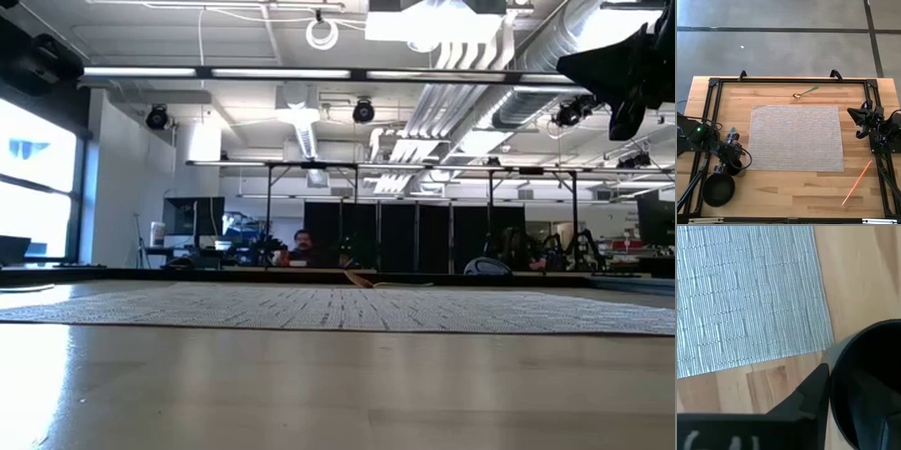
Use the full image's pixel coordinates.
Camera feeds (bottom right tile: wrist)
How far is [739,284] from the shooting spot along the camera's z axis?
240mm

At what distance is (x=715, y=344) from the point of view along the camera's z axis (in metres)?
0.24

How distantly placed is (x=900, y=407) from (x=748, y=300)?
0.21 m

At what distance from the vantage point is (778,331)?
23.3cm

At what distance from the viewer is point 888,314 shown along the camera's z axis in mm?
229

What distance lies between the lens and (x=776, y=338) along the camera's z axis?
23.3 cm

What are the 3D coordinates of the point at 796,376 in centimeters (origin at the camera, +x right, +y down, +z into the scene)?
(0.9, 4.4, 22.9)

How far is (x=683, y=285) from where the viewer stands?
0.24 metres

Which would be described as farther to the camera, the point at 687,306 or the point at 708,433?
the point at 687,306

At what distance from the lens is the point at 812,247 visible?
9.41 inches

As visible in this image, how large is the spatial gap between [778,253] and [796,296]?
55mm

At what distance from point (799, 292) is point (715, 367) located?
0.12m

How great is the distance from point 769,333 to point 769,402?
7.7cm

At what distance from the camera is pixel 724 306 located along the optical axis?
239 mm

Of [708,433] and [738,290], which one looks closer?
[708,433]

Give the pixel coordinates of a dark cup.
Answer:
[900, 381]

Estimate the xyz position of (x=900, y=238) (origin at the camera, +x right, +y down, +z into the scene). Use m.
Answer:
(0.140, -0.126, 0.235)
